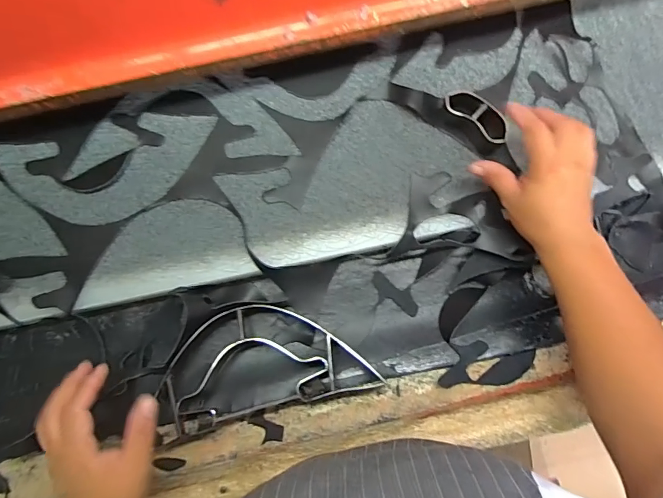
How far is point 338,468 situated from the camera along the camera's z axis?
0.981 feet

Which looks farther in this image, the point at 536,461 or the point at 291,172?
the point at 536,461

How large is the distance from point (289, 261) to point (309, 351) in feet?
0.342

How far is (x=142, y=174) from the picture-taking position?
0.489 meters

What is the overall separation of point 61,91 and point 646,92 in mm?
646

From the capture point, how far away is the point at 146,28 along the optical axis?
392 mm

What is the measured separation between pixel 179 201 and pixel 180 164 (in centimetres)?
4.5

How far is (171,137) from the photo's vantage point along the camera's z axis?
503mm

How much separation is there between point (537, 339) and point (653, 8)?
426 mm

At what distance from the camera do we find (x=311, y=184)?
19.31 inches

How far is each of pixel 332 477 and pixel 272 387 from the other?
201 millimetres

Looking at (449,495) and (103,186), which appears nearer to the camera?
(449,495)

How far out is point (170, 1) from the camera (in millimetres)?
378

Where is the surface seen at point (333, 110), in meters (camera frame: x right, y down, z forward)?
(0.002, -0.163, 0.506)

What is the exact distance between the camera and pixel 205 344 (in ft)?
1.613

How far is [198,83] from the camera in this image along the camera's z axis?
51.2cm

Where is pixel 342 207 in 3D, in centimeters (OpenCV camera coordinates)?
(1.2, -4.7, 48.7)

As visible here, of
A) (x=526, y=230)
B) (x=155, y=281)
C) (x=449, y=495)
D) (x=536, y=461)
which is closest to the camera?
(x=449, y=495)

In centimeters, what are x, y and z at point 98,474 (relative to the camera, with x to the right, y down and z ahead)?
(-19.2, 18.5, 34.9)

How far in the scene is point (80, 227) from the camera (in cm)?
48.3

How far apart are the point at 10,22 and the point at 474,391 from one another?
0.572 metres

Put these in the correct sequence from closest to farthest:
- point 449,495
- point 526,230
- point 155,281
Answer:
1. point 449,495
2. point 526,230
3. point 155,281

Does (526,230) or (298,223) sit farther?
(298,223)
